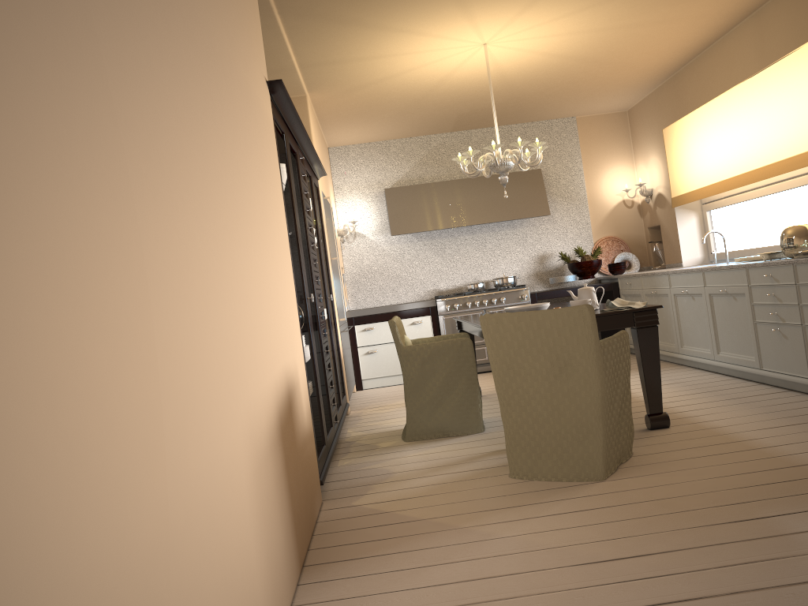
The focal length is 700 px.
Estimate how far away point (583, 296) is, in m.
4.00
